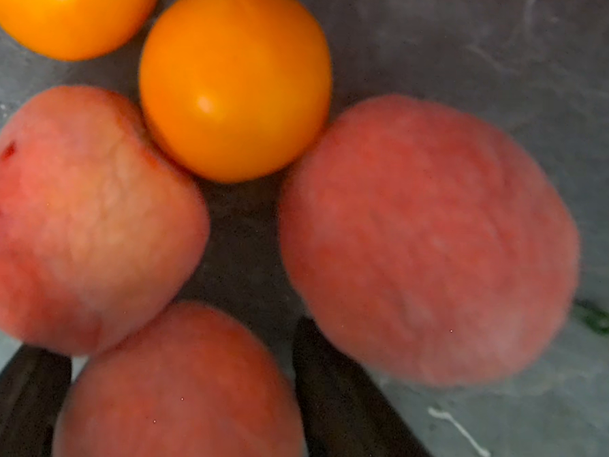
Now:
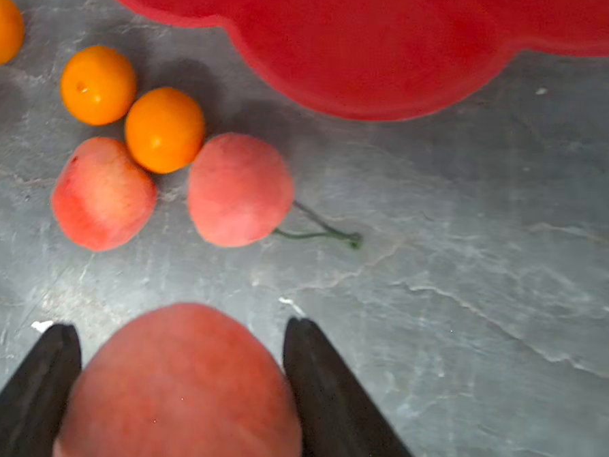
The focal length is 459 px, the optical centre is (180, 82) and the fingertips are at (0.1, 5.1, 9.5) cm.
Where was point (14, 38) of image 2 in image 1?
out of view
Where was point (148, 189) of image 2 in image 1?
[192, 215]
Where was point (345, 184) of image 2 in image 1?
[595, 198]
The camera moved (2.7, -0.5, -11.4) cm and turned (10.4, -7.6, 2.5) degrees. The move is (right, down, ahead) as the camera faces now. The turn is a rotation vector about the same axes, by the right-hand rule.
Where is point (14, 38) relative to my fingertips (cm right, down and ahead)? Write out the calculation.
Match in image 1: out of view, so can't triangulate
Estimated depth ≈ 21.4 cm
Right of the camera ≈ -7.7 cm
Down from the camera ≈ -1.9 cm
Offset = (right, down, depth) − fingertips = (-7.7, -1.9, 21.4) − (0.1, 5.1, 9.5) = (-7.8, -7.0, 11.9) cm
Between the fingers? no
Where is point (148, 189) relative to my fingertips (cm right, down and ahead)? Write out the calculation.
Match in image 1: (192, 215)
Lens distortion: small
Corrected for the turn = (192, 215) rotated by (-10.4, 7.6, -2.5) degrees = (265, 312)
Disparity in y = 312 − 189 = 123 px
Pixels from centre = 312 − 82 = 230 px
Depth = (focal length × move down − pixels from centre × move ahead) ÷ disparity = (459 × (-0.5) − 230 × (-11.4)) ÷ 123 = (-229.5 − (-2622)) ÷ 123 = 2392.5 ÷ 123 = 19.5 cm
Right of the camera ≈ -1.3 cm
Down from the camera ≈ 4.2 cm
Offset = (right, down, depth) − fingertips = (-1.3, 4.2, 19.5) − (0.1, 5.1, 9.5) = (-1.4, -0.9, 10.0) cm
Between the fingers? no
